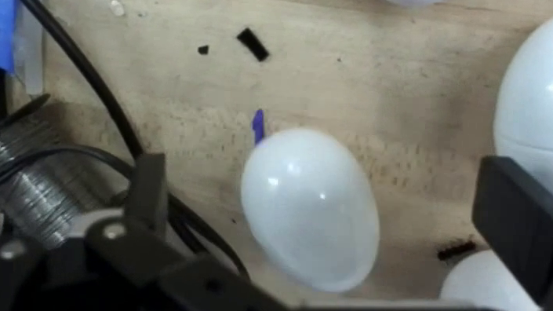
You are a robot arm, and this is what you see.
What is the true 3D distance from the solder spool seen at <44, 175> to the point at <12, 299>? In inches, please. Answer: 5.4
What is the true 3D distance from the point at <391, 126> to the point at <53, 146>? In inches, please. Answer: 5.0
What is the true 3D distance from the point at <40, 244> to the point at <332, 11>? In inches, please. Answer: 5.3
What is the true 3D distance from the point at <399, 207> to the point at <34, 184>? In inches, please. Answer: 5.6
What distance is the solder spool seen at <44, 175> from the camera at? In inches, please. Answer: 8.6
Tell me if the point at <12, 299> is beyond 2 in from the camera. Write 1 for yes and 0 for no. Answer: 1
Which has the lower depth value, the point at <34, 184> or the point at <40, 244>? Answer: point at <40, 244>
